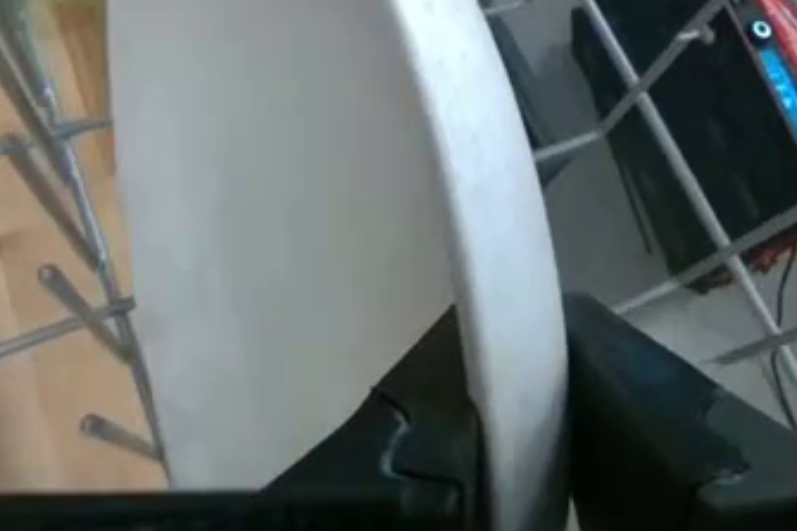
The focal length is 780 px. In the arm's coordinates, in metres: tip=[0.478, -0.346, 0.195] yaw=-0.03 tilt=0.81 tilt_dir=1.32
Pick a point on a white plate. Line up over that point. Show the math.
White plate: at (336, 203)
Going straight down, the gripper lands at: (383, 463)
Gap right in the picture ≈ -0.029 m
Gap up in the picture ≈ 0.036 m
Picture right, in the arm's axes = (cos(yaw), sin(yaw)) = (cos(-0.03), sin(-0.03)) = (1.000, -0.030)
Picture up, in the arm's axes = (-sin(yaw), cos(yaw)) = (0.030, 1.000)
Move = gap right × picture right + gap up × picture up = -0.029 × (1.000, -0.030) + 0.036 × (0.030, 1.000) = (-0.028, 0.037) m
Target = tip + move = (0.478, -0.346) + (-0.028, 0.037) = (0.450, -0.309) m
Distance to move = √((-0.028)² + 0.037²) = 0.046 m
Already lined up (within 0.02 m)? 0.046 ≥ 0.02, so no
